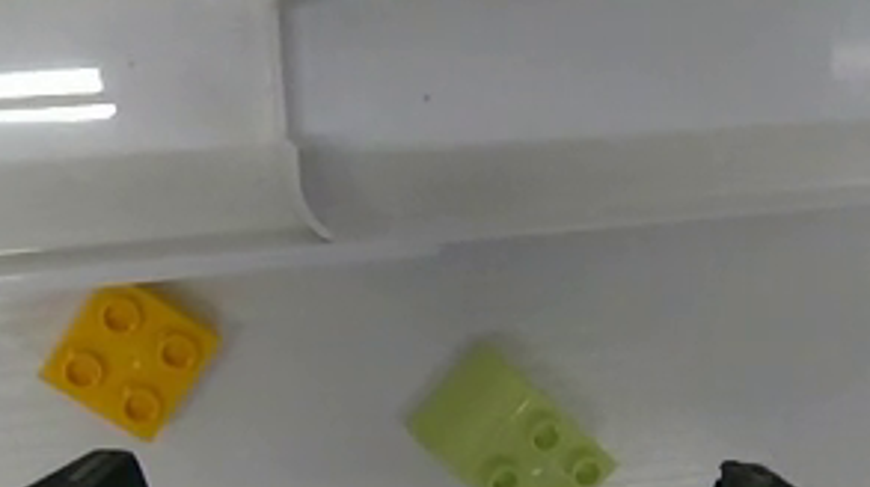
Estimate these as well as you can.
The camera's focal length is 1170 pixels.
Prompt: Keeping the small translucent yellow-orange studded brick @ (x=135, y=354) visible while masking the light green lego brick @ (x=491, y=423), from which side of the image should a card slide in: right or left?
A) left B) right
Response: B

Prompt: Turned a quarter turn clockwise, would the small translucent yellow-orange studded brick @ (x=135, y=354) sit above the light green lego brick @ (x=491, y=423) in the picture?
A) no B) yes
Response: B

